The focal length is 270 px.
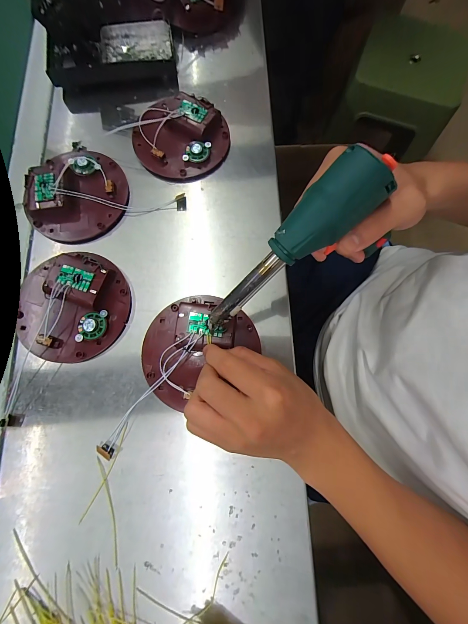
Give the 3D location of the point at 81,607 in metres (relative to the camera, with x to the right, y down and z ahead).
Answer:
(-0.133, 0.257, 0.233)

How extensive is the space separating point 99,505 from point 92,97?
51.0 cm

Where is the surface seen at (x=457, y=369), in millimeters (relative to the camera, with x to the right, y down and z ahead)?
(163, 42, 195)

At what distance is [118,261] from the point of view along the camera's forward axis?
0.310 metres

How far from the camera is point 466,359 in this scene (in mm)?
192

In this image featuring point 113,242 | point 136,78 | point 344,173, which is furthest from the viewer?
point 136,78

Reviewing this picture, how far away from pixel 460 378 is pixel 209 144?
357 mm

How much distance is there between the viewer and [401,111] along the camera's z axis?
31.06 inches

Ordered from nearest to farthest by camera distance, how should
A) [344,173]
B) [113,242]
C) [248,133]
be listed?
[344,173] < [113,242] < [248,133]

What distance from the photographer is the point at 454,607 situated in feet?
0.662

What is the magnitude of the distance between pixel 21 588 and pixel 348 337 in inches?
16.20

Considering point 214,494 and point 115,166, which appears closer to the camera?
point 214,494

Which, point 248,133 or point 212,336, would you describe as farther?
point 248,133

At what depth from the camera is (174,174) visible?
336mm

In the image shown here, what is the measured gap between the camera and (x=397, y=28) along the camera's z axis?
888 mm

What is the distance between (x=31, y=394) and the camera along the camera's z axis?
0.275m

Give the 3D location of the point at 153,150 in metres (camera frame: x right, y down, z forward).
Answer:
(-0.099, -0.198, 0.329)

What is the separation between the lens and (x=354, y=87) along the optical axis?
76.0 centimetres

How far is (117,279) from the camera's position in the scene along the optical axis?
29.9 centimetres

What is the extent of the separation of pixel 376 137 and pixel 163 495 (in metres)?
1.538

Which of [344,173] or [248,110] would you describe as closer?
[344,173]

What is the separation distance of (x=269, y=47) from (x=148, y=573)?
57.84 inches

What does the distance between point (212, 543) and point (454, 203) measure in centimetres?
39.9
